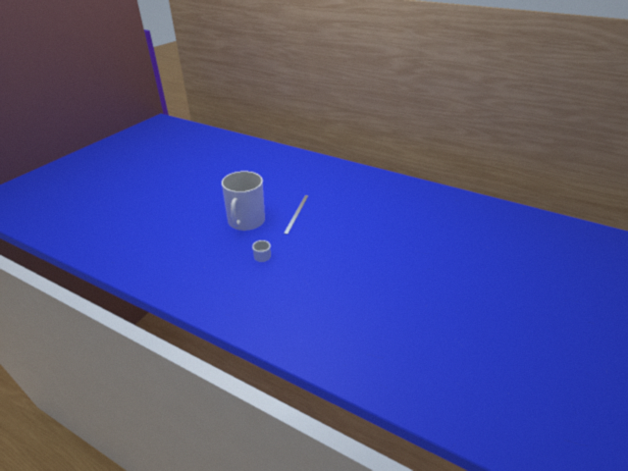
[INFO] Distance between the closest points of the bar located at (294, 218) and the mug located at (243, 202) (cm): 6.5 centimetres
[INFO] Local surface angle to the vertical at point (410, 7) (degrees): 0 deg
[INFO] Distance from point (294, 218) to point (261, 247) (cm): 14.5 centimetres
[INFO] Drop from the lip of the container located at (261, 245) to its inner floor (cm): 2.5 centimetres
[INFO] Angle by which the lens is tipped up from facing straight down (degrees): 51 deg
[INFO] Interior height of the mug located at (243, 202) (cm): 10.9 centimetres
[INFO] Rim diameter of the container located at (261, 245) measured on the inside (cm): 3.5 centimetres
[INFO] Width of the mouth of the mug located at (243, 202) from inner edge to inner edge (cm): 9.0 centimetres
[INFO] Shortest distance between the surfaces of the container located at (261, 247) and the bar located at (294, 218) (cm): 7.4 centimetres
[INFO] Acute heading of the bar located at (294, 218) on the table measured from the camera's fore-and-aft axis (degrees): 15 deg
